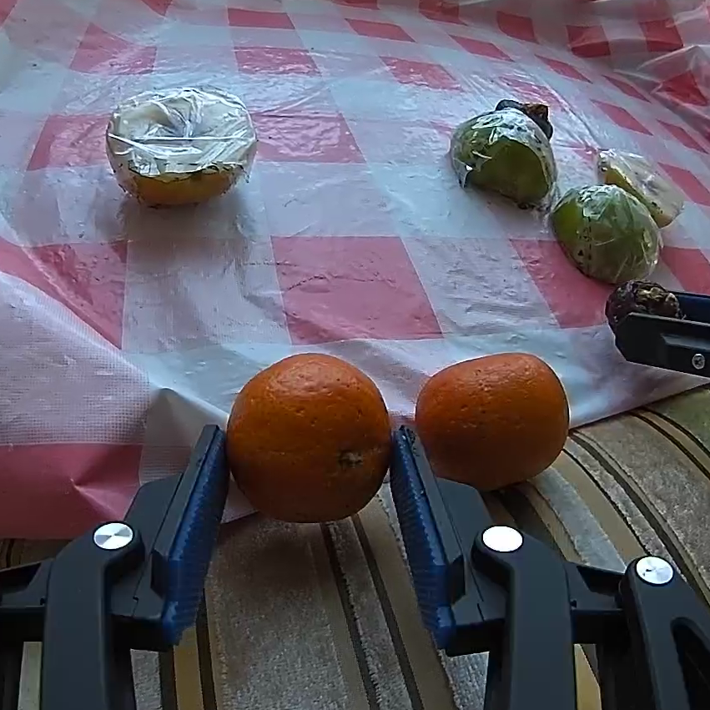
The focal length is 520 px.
What's the distance between the dark wrinkled fruit at (636, 297) and the orange at (307, 432) in cm? Reply in plain English.
=> Just about 14.9 cm.
For the dark wrinkled fruit at (636, 297) and the orange at (307, 432), whose distance to the camera is larger? Reply in plain English.
=> The dark wrinkled fruit is the more distant one.
Edge to edge, how wide is the orange at (307, 432) in cm? Reply in plain English.
=> Looks like 3.7 cm.
